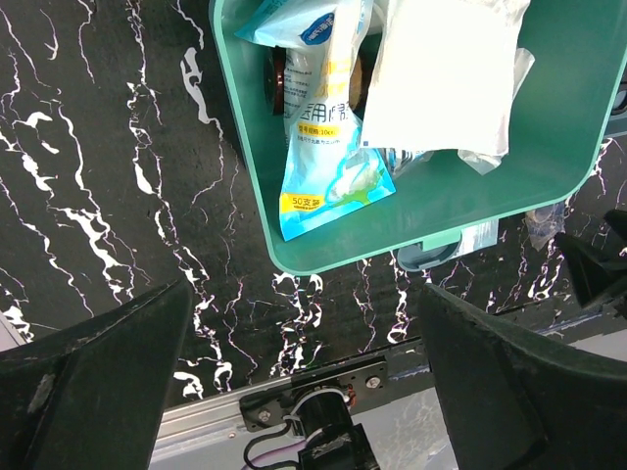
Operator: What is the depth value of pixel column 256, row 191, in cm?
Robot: 19.3 cm.
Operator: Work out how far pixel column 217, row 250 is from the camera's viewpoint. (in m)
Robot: 0.351 m.
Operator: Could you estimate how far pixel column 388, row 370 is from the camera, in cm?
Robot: 52.7 cm.
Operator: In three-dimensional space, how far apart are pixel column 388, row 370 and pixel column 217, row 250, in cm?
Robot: 31.2 cm.
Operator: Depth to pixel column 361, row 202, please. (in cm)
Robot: 27.2 cm.
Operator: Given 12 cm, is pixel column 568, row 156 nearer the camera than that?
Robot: No.
